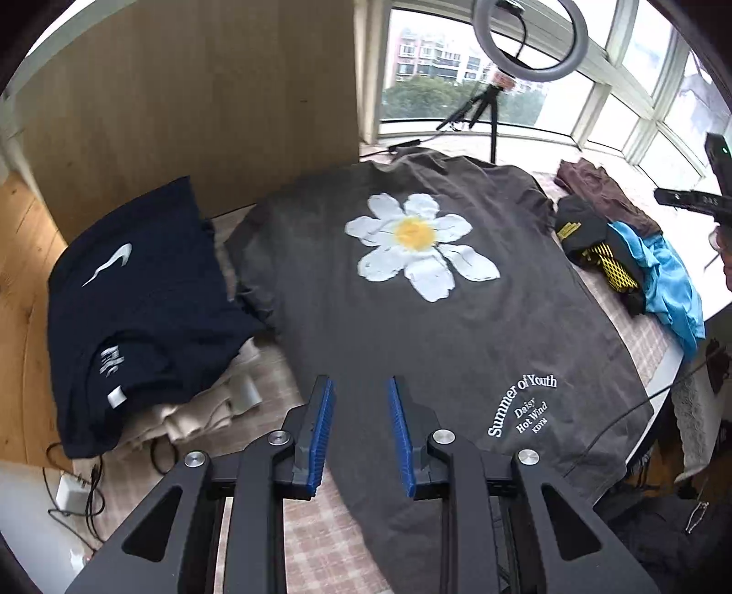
Report the point-to-point distance between pixel (309, 351) and the grey daisy tee near (412, 320).
Approx. 0.121 metres.
Depth estimate for the grey daisy tee near (412, 320), please.
Approx. 0.321 metres.
How do pixel (294, 202) and pixel (127, 396) compare, which is closer to the camera?
Pixel (127, 396).
